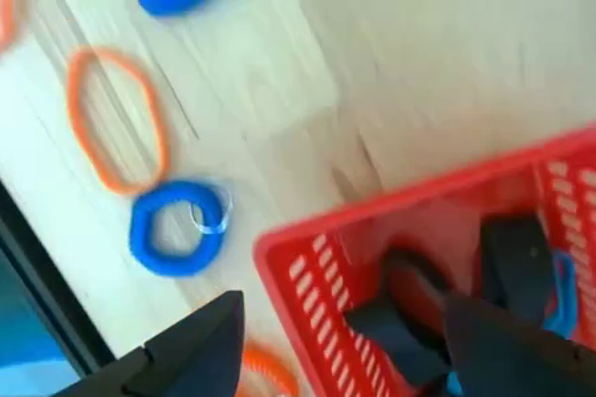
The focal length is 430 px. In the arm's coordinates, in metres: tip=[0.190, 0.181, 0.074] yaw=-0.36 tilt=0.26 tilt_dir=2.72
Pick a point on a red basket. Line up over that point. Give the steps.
Red basket: at (571, 178)
Spot straight below the gripper: (385, 215)
Gap right in the image ≈ 0.064 m
Gap up in the image ≈ 0.024 m
Image right, in the arm's axes = (cos(yaw), sin(yaw)) = (cos(-0.36), sin(-0.36)) = (0.936, -0.352)
Image up, in the arm's axes = (-sin(yaw), cos(yaw)) = (0.352, 0.936)
Move = gap right × image right + gap up × image up = 0.064 × (0.936, -0.352) + 0.024 × (0.352, 0.936) = (0.068, 0.000) m
Target = tip + move = (0.190, 0.181) + (0.068, 0.000) = (0.258, 0.181) m
Distance to move = √(0.068² + 0.000²) = 0.068 m
Lined up before moving (within 0.02 m)? 0.068 ≥ 0.02, so no
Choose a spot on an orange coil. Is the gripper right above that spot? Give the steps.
Orange coil: at (88, 53)
Spot straight below the gripper: (385, 215)
Gap right in the image ≈ -0.136 m
Gap up in the image ≈ 0.067 m
Image right, in the arm's axes = (cos(yaw), sin(yaw)) = (cos(-0.36), sin(-0.36)) = (0.936, -0.352)
Image up, in the arm's axes = (-sin(yaw), cos(yaw)) = (0.352, 0.936)
Move = gap right × image right + gap up × image up = -0.136 × (0.936, -0.352) + 0.067 × (0.352, 0.936) = (-0.104, 0.111) m
Target = tip + move = (0.190, 0.181) + (-0.104, 0.111) = (0.086, 0.292) m
Distance to move = √((-0.104)² + 0.111²) = 0.152 m
Lined up (within 0.02 m)? 0.152 ≥ 0.02, so no
